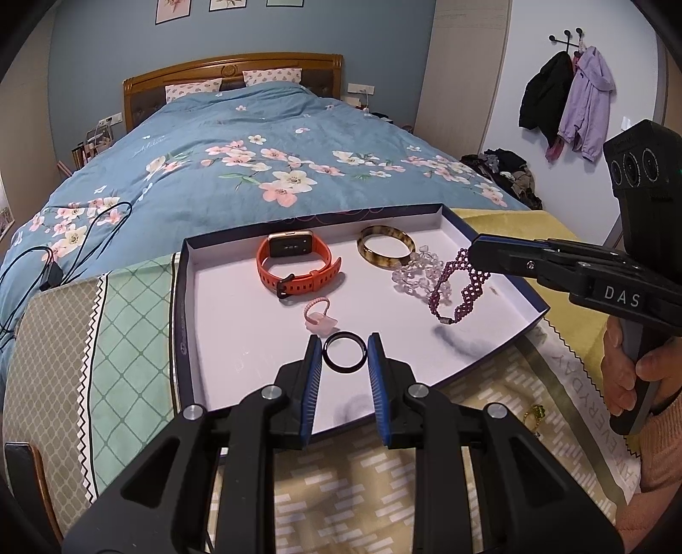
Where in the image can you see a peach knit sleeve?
(661, 443)

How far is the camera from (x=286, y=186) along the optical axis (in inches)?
19.20

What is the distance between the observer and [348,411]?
14.9 cm

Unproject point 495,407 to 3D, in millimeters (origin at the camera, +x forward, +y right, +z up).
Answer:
(65, 48, -42)

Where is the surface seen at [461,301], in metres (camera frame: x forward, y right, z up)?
(0.230, 0.112, -0.025)

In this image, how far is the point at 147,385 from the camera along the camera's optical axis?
13.5cm

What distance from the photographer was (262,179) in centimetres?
48.2

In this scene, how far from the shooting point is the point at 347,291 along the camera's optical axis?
0.224m

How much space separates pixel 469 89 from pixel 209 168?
6.928 feet

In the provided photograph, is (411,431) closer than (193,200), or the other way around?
(411,431)

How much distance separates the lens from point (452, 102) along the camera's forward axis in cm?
175.7

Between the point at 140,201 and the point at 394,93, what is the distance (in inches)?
95.76

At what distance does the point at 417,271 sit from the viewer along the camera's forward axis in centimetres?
24.9

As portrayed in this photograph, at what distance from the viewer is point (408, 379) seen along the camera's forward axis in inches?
3.51

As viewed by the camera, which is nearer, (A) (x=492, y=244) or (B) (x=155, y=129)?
(A) (x=492, y=244)

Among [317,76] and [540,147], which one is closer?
[540,147]

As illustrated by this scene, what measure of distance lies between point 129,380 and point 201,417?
139 millimetres

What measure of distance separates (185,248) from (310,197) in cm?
30.7
